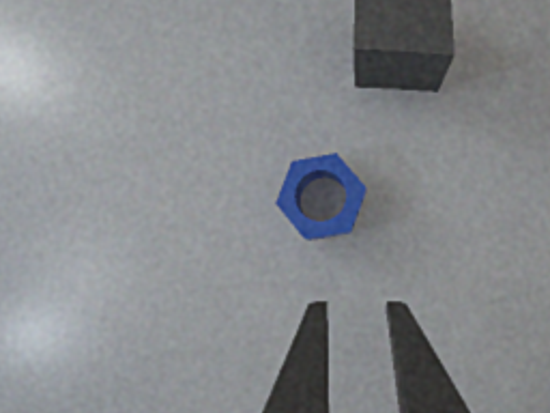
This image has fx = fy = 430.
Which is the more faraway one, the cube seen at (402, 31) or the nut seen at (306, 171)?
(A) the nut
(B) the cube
A
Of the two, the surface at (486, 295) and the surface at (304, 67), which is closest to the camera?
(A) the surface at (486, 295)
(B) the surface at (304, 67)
A
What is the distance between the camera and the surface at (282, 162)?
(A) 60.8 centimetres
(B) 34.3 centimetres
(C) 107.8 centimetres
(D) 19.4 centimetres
D
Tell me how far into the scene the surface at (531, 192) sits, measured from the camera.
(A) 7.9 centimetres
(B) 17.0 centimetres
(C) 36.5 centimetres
B
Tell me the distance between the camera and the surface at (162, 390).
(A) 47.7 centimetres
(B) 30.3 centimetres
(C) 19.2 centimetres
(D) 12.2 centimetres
C
